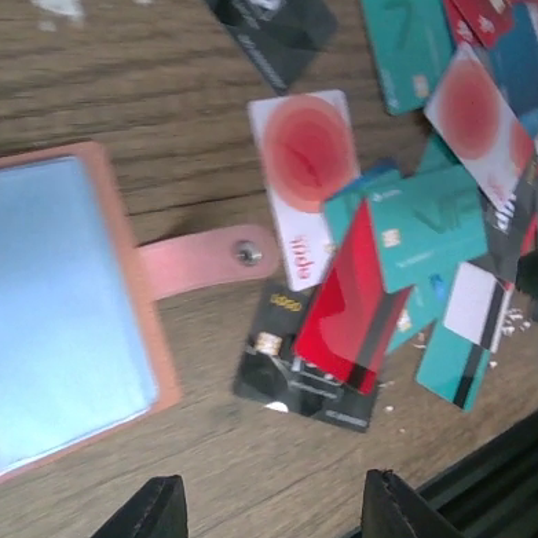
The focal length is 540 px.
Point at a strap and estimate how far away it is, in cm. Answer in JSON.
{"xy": [234, 253], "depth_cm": 21.8}
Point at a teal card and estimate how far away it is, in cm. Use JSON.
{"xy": [409, 33], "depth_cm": 27.6}
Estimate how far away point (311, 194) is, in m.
0.25
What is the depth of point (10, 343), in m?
0.18
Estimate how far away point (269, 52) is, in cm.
23.4
